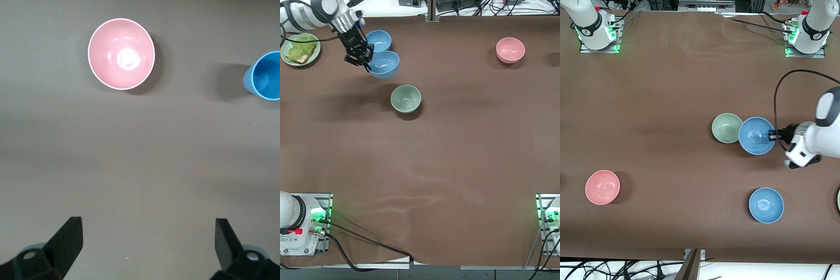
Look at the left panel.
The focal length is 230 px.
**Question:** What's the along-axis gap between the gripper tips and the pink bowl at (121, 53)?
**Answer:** Approximately 35.9 centimetres.

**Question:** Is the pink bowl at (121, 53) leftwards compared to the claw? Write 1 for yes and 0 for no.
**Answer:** 1

